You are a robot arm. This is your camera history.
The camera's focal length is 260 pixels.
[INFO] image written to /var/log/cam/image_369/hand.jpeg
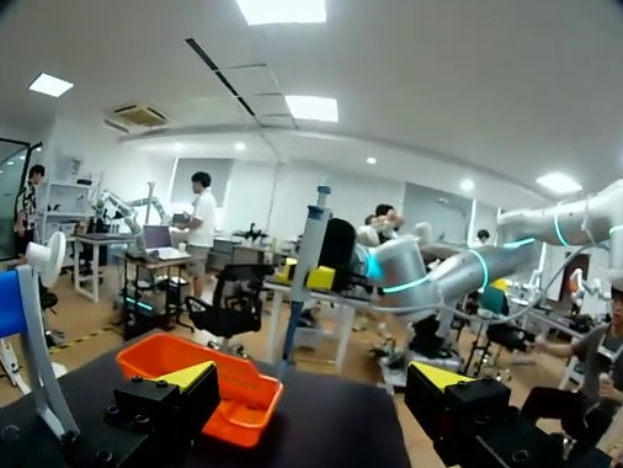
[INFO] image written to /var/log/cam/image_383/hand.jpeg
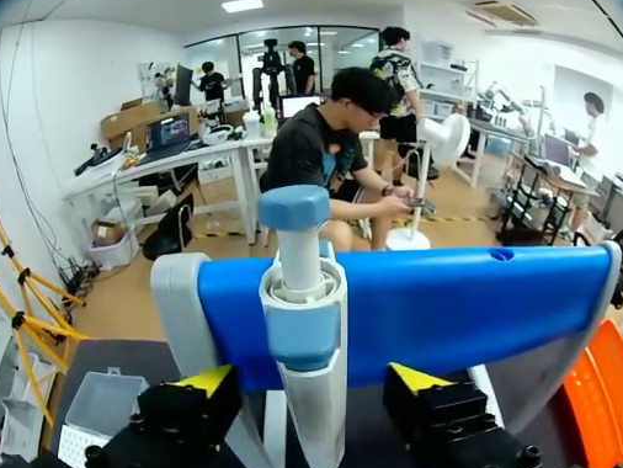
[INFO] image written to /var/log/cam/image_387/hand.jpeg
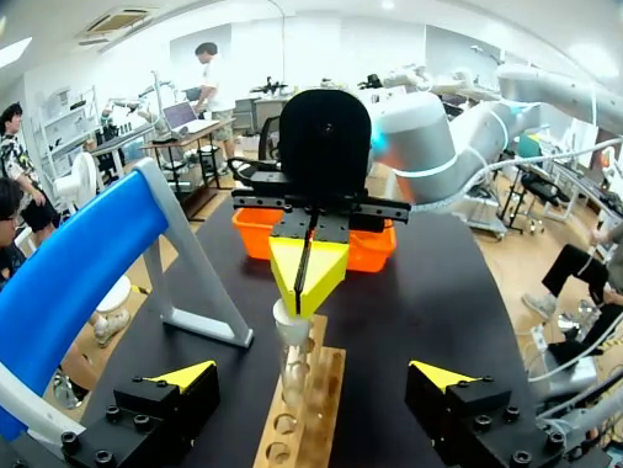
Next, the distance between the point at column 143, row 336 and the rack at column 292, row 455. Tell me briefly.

0.32 m

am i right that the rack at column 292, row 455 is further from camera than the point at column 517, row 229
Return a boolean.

false

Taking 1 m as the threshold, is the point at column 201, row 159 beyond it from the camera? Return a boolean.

true

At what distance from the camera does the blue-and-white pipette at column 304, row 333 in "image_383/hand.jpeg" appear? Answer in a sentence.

It's about 0.06 m away.

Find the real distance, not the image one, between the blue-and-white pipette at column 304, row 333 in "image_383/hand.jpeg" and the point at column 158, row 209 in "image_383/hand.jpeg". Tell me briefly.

Somewhere around 2.75 m.

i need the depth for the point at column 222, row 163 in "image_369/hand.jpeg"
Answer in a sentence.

That's 5.49 m.

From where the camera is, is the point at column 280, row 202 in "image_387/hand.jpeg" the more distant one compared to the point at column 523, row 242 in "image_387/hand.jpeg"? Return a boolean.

false

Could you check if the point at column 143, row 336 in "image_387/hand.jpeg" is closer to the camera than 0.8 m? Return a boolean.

true

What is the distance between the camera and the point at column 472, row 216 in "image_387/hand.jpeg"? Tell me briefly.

Approximately 1.93 m.

